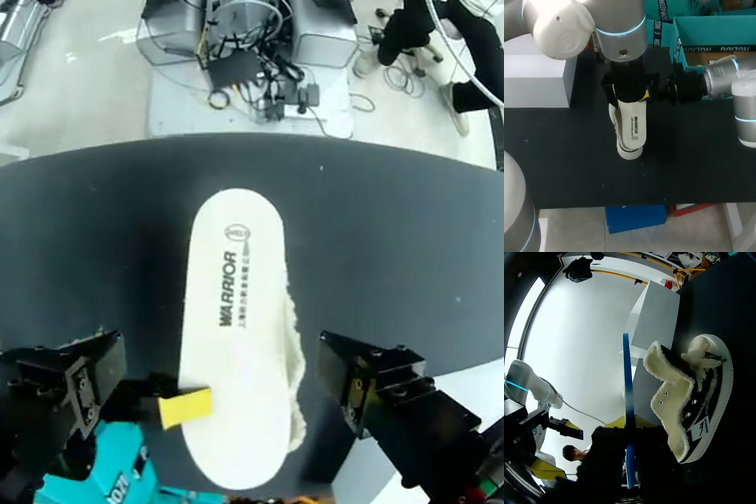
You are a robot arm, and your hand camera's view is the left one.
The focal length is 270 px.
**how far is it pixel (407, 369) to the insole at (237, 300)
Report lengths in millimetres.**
126 mm

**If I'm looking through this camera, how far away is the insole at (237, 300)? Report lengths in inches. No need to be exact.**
7 in

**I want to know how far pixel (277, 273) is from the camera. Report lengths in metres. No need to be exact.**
0.19 m

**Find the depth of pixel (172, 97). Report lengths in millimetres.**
894 mm

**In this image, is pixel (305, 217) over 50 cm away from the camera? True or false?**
false

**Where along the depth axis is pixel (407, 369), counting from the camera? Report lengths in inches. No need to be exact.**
3 in

